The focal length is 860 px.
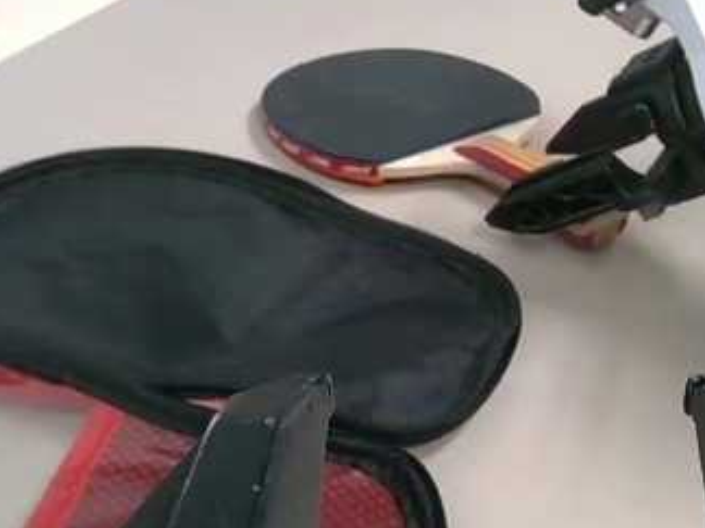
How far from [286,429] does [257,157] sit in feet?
1.374

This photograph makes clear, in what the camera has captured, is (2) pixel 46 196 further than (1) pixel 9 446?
Yes

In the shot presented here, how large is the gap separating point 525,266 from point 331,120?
0.168m

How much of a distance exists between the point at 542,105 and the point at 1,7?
18.12 inches

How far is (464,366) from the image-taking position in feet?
1.043

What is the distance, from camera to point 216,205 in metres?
0.417

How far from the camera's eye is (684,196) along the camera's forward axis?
34.8cm

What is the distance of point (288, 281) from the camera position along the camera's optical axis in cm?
36.7

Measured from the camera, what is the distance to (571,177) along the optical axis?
0.362 metres

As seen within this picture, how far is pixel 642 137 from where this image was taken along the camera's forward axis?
34.2cm

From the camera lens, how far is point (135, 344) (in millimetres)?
331

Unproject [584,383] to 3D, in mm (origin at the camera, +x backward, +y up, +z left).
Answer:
(-317, -46, -88)

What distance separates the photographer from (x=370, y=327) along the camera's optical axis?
0.342 meters

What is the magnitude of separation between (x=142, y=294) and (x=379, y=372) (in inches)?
4.21

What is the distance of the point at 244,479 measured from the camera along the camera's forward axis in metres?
0.070

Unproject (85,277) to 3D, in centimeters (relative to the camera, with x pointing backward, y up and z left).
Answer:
(-37.0, -0.6, 11.0)

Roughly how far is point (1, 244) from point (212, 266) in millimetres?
96

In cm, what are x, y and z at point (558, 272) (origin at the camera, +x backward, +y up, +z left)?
(-37.7, -0.4, -9.2)

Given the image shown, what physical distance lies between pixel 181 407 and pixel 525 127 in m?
0.275
